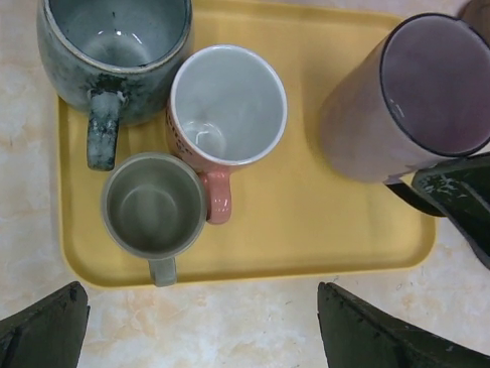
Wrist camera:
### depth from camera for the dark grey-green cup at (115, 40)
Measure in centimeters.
28.5 cm

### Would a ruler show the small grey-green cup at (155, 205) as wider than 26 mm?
yes

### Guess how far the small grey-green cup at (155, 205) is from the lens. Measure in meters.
0.291 m

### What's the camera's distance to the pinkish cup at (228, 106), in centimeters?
27.1 cm

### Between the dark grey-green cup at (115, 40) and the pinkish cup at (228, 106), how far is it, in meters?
0.099 m

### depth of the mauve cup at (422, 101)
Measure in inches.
11.2 in

